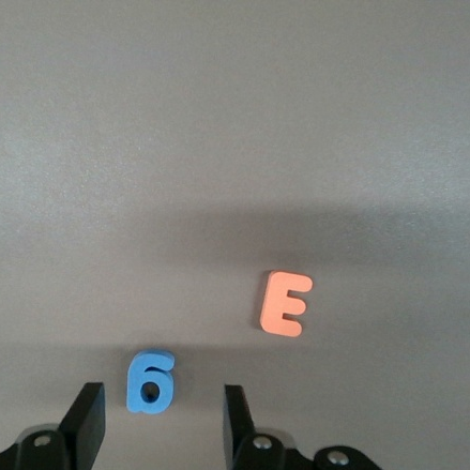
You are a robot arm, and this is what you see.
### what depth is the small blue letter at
Around 0.213m.

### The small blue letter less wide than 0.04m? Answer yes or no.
Yes.

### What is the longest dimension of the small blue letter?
Around 0.034m.

